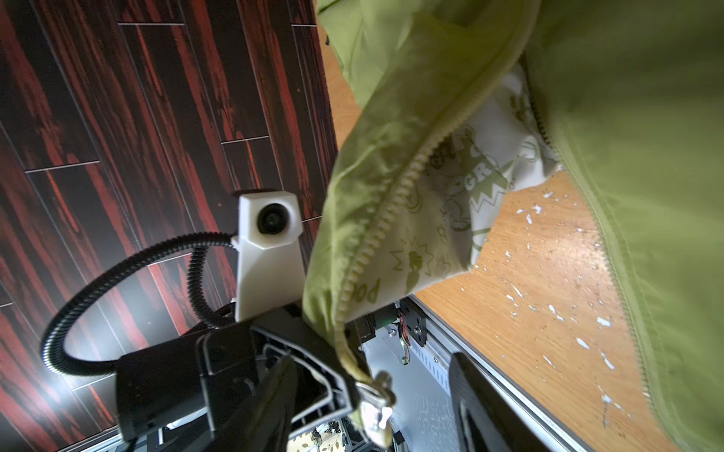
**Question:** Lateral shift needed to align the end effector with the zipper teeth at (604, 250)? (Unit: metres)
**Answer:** right by 0.168 metres

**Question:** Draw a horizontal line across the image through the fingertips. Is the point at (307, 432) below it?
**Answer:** yes

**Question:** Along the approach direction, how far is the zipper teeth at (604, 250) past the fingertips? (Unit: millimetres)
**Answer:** roughly 87 millimetres

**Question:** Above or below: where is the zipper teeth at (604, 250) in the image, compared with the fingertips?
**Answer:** above

